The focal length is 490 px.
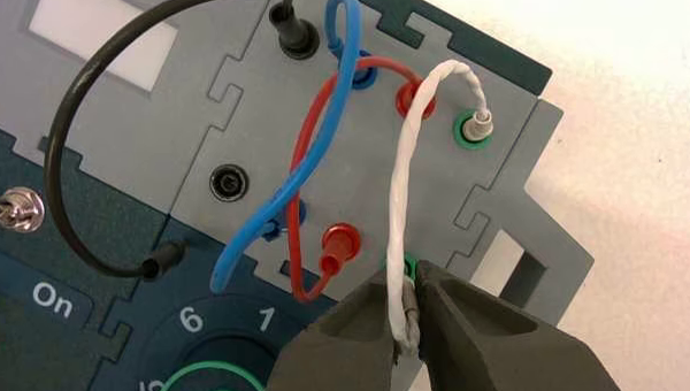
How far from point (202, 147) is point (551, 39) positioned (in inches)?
7.08

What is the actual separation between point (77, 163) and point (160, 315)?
0.209ft

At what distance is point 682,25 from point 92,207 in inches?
11.19

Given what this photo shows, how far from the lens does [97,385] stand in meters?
0.196

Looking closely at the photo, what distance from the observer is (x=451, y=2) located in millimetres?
245

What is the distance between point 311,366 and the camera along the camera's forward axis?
0.254 feet

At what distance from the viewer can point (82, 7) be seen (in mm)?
178

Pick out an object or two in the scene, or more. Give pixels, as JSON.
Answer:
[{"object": "blue wire", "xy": [352, 33]}, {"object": "black wire", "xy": [64, 117]}, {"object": "white wire", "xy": [401, 183]}, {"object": "red wire", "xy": [294, 232]}]

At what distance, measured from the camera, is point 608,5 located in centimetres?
23.7

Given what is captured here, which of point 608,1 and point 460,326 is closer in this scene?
point 460,326

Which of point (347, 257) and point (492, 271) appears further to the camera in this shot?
point (492, 271)

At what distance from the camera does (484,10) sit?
0.244 meters

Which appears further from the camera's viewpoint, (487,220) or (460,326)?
(487,220)

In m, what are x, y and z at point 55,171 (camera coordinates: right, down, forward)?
(-0.051, -0.004, 0.090)

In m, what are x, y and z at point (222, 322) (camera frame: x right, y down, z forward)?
(-0.046, 0.048, 0.188)

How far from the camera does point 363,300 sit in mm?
105

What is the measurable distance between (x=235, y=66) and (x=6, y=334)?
13.6cm

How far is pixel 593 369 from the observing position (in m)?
0.073
